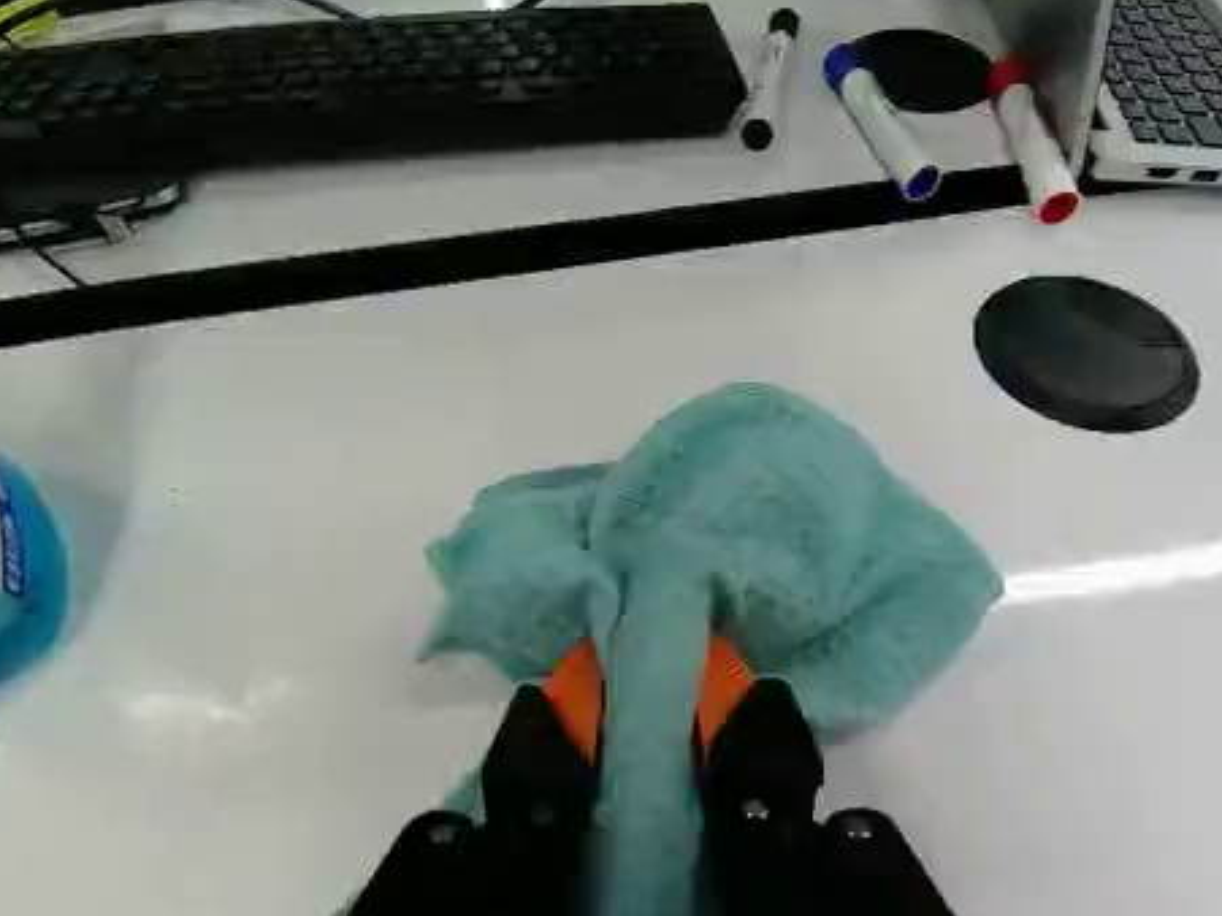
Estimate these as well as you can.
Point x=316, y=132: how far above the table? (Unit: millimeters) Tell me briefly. It's 23 millimetres up.
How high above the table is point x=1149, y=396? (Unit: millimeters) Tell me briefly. Its height is 0 millimetres.
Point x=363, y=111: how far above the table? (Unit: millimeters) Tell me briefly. It's 29 millimetres up.
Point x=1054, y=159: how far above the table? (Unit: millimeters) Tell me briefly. It's 20 millimetres up.
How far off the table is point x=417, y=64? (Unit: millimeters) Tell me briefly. Its height is 30 millimetres.
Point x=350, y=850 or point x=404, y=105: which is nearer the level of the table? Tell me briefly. Point x=350, y=850 is lower.
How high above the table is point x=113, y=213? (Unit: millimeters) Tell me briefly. It's 16 millimetres up.
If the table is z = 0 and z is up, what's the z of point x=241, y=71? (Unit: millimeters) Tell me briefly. It's 33 millimetres up.
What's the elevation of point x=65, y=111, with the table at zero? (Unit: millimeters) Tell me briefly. Its height is 37 millimetres.
